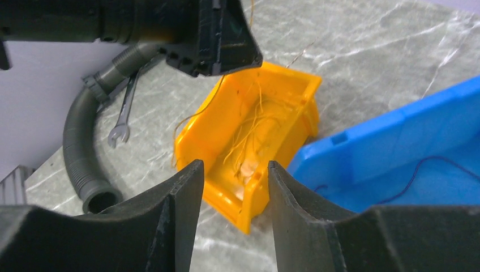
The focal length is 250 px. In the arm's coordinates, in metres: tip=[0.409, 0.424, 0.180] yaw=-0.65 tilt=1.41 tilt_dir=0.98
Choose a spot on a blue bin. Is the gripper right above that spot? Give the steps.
Blue bin: pixel (402, 160)
Going straight down, the gripper lands at: (293, 218)
Error right in the image ~ 0.118 m
Error up in the image ~ 0.042 m
Image right, in the arm's axes = (cos(yaw), sin(yaw)) = (cos(-0.65), sin(-0.65)) = (0.796, -0.605)
Image up, in the arm's axes = (-sin(yaw), cos(yaw)) = (0.605, 0.796)
Move = error right * image right + error up * image up = 0.118 * (0.796, -0.605) + 0.042 * (0.605, 0.796) = (0.119, -0.038) m
New position = tip + move = (0.409, 0.424) + (0.119, -0.038) = (0.528, 0.386) m
Distance to move = sqrt(0.119**2 + (-0.038)**2) = 0.125 m
Lined up (within 0.02 m)? 0.125 >= 0.02, so no
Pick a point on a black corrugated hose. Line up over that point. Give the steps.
Black corrugated hose: pixel (99, 195)
Going straight down, the gripper lands at: (293, 218)
Error right in the image ~ -0.282 m
Error up in the image ~ 0.047 m
Image right, in the arm's axes = (cos(yaw), sin(yaw)) = (cos(-0.65), sin(-0.65)) = (0.796, -0.605)
Image up, in the arm's axes = (-sin(yaw), cos(yaw)) = (0.605, 0.796)
Move = error right * image right + error up * image up = -0.282 * (0.796, -0.605) + 0.047 * (0.605, 0.796) = (-0.196, 0.208) m
New position = tip + move = (0.409, 0.424) + (-0.196, 0.208) = (0.213, 0.632) m
Distance to move = sqrt((-0.196)**2 + 0.208**2) = 0.286 m
Lined up already (within 0.02 m)? 0.286 >= 0.02, so no
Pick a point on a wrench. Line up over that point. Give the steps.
Wrench: pixel (120, 130)
Going straight down, the gripper lands at: (293, 218)
Error right in the image ~ -0.303 m
Error up in the image ~ 0.177 m
Image right, in the arm's axes = (cos(yaw), sin(yaw)) = (cos(-0.65), sin(-0.65)) = (0.796, -0.605)
Image up, in the arm's axes = (-sin(yaw), cos(yaw)) = (0.605, 0.796)
Move = error right * image right + error up * image up = -0.303 * (0.796, -0.605) + 0.177 * (0.605, 0.796) = (-0.134, 0.324) m
New position = tip + move = (0.409, 0.424) + (-0.134, 0.324) = (0.275, 0.748) m
Distance to move = sqrt((-0.134)**2 + 0.324**2) = 0.351 m
Lined up already (within 0.02 m)? 0.351 >= 0.02, so no
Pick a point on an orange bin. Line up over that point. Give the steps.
Orange bin: pixel (257, 123)
Going straight down, the gripper lands at: (293, 218)
Error right in the image ~ -0.039 m
Error up in the image ~ 0.134 m
Image right, in the arm's axes = (cos(yaw), sin(yaw)) = (cos(-0.65), sin(-0.65)) = (0.796, -0.605)
Image up, in the arm's axes = (-sin(yaw), cos(yaw)) = (0.605, 0.796)
Move = error right * image right + error up * image up = -0.039 * (0.796, -0.605) + 0.134 * (0.605, 0.796) = (0.050, 0.130) m
New position = tip + move = (0.409, 0.424) + (0.050, 0.130) = (0.459, 0.554) m
Distance to move = sqrt(0.050**2 + 0.130**2) = 0.139 m
Lined up already (within 0.02 m)? 0.139 >= 0.02, so no
